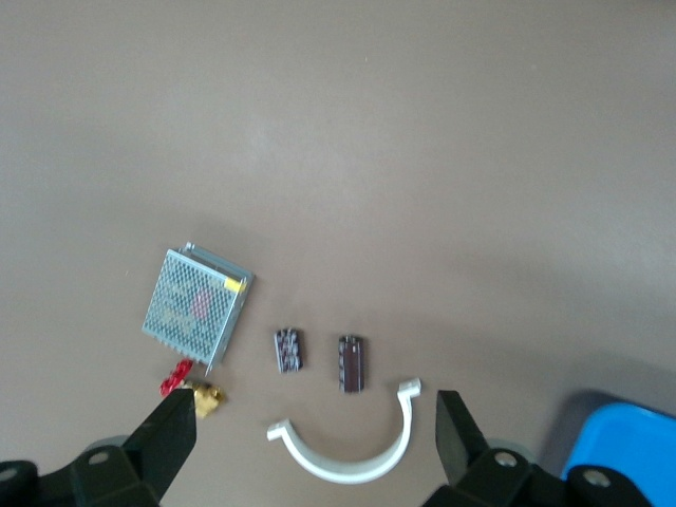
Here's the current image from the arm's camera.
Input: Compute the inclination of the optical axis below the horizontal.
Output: 78 degrees
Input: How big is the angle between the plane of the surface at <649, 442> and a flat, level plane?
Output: 0 degrees
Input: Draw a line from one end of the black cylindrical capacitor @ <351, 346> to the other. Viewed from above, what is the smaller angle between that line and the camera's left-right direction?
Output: 89 degrees
